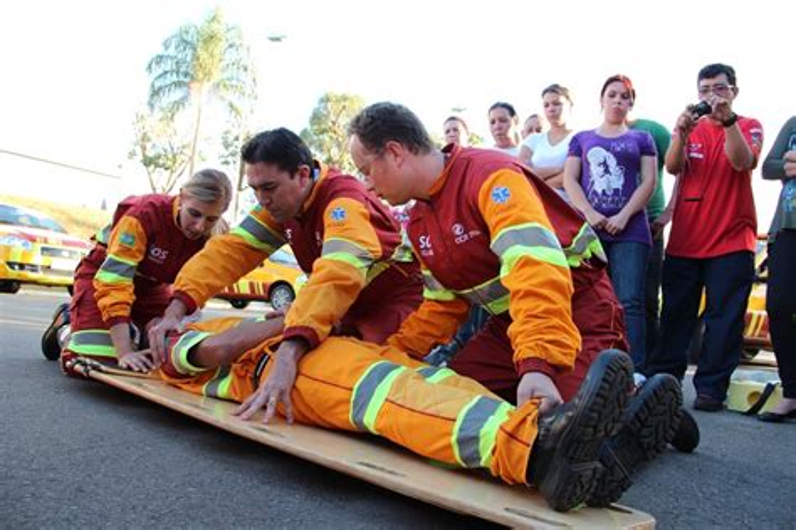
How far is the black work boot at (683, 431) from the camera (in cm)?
281.6
